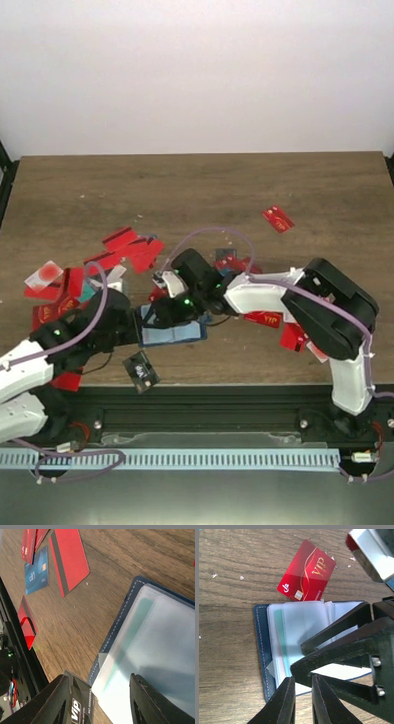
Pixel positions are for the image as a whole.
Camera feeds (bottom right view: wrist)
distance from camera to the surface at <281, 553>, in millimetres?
approx. 194 millimetres
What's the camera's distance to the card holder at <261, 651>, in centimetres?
approx. 16.6 centimetres
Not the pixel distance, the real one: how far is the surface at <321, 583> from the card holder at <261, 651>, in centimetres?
approx. 11.5 centimetres
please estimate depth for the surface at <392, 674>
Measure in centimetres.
approx. 8.4 centimetres
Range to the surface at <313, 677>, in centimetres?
approx. 8.9 centimetres
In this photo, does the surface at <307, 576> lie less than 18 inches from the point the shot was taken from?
yes
